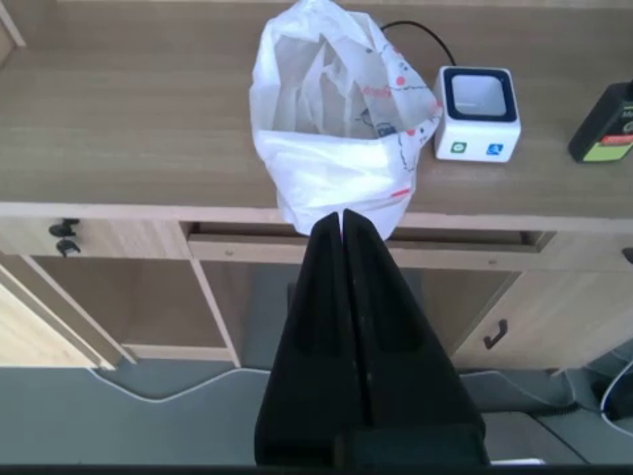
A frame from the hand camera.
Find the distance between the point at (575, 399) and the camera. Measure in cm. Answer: 106.0 centimeters.
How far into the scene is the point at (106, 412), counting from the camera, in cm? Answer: 100.3 centimeters.
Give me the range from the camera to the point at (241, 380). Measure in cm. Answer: 105.7 centimeters.
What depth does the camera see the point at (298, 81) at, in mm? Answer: 615 millimeters.
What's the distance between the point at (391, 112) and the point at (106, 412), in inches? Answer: 36.4 inches.
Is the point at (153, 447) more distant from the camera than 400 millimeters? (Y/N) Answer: Y.
